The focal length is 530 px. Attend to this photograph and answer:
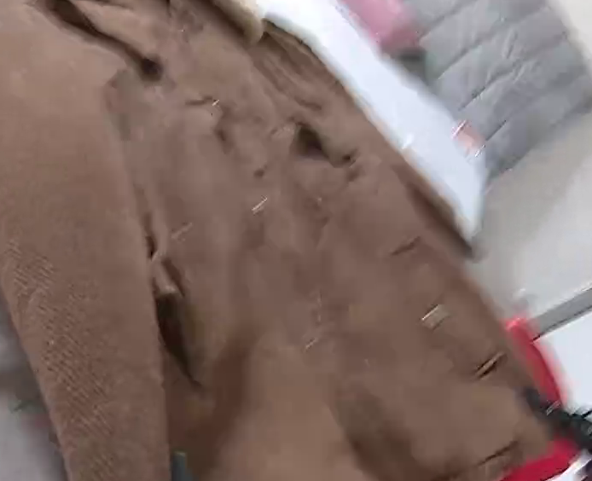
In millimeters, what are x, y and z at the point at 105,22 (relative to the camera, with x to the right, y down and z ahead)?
(-130, -170, 353)

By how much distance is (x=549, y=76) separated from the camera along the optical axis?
169.8 centimetres

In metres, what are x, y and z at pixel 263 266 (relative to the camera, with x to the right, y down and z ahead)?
(-0.022, 0.017, 0.342)

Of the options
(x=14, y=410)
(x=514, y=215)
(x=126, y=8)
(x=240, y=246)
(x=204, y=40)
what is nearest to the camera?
(x=14, y=410)

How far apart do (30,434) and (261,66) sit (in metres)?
0.484

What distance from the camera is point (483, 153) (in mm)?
1800

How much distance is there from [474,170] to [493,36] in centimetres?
54.7

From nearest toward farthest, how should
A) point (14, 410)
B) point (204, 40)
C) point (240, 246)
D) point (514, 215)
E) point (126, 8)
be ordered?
point (14, 410)
point (240, 246)
point (126, 8)
point (204, 40)
point (514, 215)

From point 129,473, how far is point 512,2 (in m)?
2.029

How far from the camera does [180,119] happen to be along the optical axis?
14.05 inches

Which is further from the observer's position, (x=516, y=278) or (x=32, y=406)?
(x=516, y=278)

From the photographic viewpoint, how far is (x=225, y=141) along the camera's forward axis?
397 millimetres

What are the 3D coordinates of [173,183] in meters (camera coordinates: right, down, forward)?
(-0.069, -0.033, 0.295)

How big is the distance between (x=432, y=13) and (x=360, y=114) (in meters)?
1.306

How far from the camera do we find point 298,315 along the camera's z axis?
0.348m

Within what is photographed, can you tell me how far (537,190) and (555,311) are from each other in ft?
1.649

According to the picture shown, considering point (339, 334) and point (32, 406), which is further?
point (339, 334)

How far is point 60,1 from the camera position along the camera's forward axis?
330 mm

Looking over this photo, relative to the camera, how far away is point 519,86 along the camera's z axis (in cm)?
173.7

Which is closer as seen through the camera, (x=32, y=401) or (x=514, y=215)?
(x=32, y=401)

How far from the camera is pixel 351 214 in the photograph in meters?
0.493

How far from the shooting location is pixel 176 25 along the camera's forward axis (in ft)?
1.524

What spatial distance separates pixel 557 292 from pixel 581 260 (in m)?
0.176
